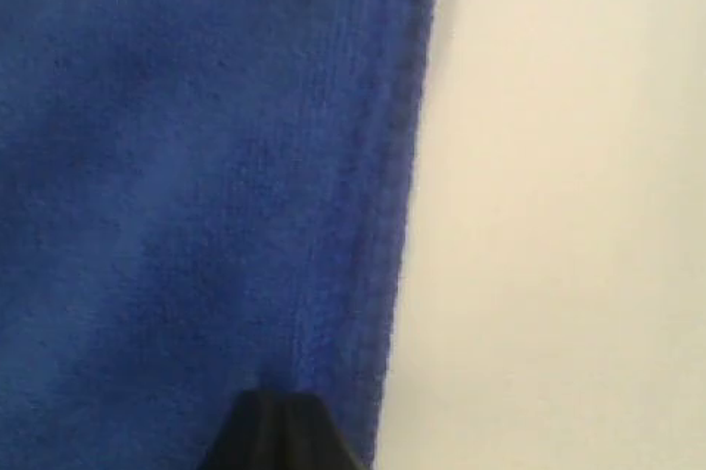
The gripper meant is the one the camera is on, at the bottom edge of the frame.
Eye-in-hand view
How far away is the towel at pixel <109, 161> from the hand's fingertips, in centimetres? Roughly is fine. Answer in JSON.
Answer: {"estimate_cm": 6}
